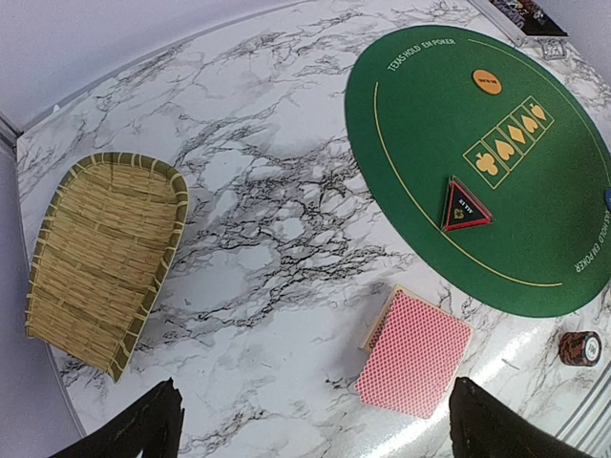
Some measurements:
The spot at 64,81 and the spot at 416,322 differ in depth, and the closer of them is the spot at 416,322.
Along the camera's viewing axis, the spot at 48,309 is 240mm out.
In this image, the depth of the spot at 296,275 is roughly 294mm.
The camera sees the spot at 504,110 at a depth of 384mm.
